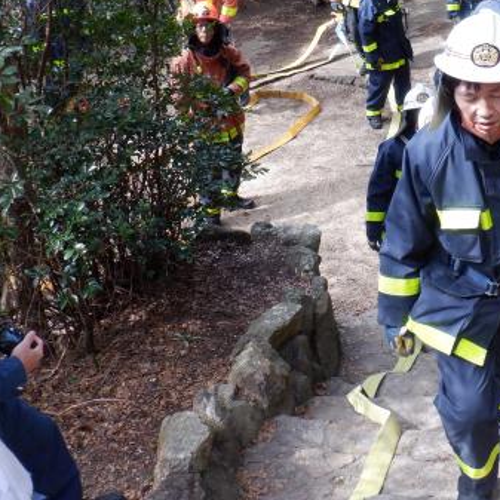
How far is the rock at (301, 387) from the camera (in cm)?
449.6
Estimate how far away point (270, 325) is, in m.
4.50
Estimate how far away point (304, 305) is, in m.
4.79
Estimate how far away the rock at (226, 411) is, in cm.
378.3
